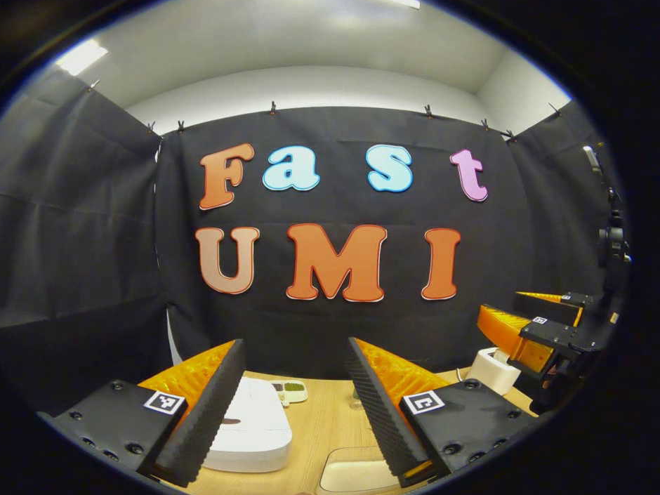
Which one is closer to the lens, the surface at column 334, row 133 or the surface at column 308, row 409, in this image?
The surface at column 308, row 409

What's the camera depth reading for the surface at column 253, row 305? Roughly is fine.
Approximately 87 cm

In the actual world, the surface at column 192, row 279 is how far from the surface at column 253, row 305? Roughly is fine.
Approximately 39 cm

